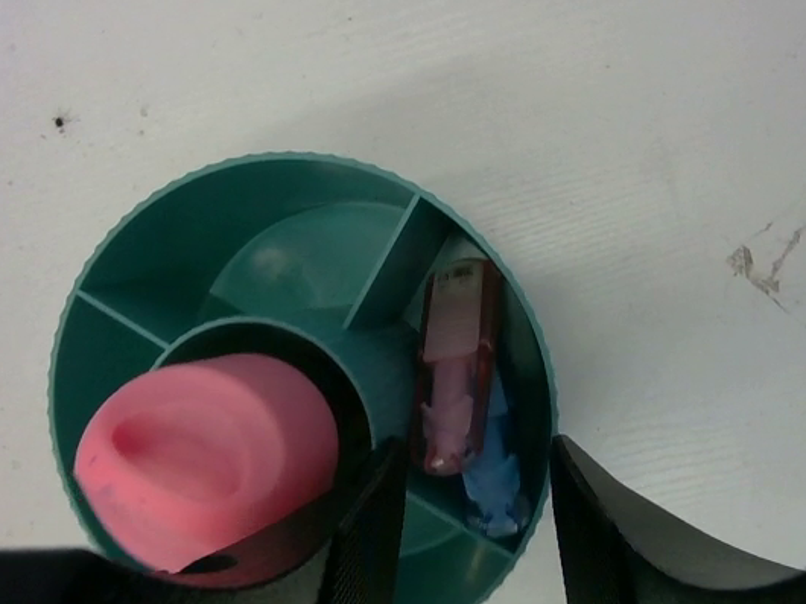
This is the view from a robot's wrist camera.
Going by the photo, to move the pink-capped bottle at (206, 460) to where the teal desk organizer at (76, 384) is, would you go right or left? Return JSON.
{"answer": "left"}
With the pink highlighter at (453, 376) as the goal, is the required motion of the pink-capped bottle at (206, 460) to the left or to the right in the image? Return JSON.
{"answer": "right"}
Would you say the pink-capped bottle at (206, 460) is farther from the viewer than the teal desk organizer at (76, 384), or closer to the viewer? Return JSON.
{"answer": "closer"}
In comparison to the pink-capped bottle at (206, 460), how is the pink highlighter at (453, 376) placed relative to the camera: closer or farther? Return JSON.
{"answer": "farther"}
